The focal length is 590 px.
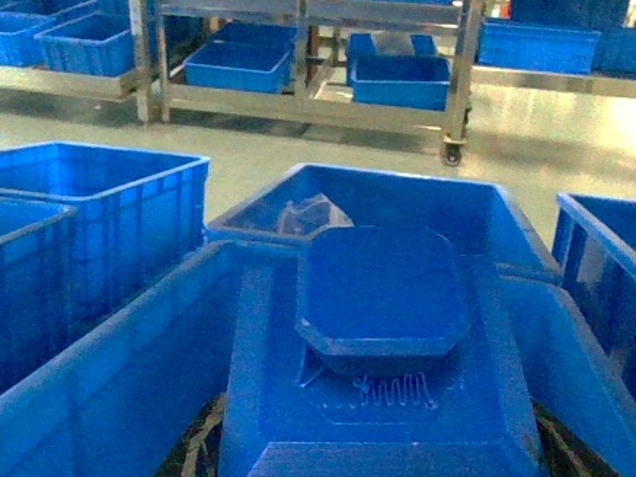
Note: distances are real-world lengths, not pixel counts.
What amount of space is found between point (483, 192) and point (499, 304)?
2.920ft

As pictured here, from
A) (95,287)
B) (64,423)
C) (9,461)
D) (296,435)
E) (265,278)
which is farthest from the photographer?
(95,287)

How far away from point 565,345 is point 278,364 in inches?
15.40

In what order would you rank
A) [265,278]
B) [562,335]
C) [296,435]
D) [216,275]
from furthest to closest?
[216,275] > [562,335] > [265,278] > [296,435]

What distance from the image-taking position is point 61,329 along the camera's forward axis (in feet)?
2.02

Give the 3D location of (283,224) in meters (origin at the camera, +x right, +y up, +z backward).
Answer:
(-0.046, 0.018, -0.780)

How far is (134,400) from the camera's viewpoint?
0.38 m

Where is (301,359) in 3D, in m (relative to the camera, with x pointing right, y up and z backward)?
(-0.002, -0.017, -0.080)

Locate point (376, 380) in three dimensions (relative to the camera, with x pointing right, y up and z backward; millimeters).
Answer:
(8, -19, -77)

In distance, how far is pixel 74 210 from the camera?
62.4 centimetres

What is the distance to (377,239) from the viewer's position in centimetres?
8.4

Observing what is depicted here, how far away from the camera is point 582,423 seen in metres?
0.36

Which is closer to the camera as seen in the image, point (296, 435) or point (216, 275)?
point (296, 435)

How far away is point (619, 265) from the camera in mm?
666

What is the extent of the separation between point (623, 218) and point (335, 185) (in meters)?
0.46

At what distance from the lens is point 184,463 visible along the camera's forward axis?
0.07 metres

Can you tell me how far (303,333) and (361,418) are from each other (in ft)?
0.04

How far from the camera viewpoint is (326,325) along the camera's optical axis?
0.07 meters

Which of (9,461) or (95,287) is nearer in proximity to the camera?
(9,461)

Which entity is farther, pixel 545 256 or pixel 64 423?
pixel 545 256

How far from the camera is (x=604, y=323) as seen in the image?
0.68 meters
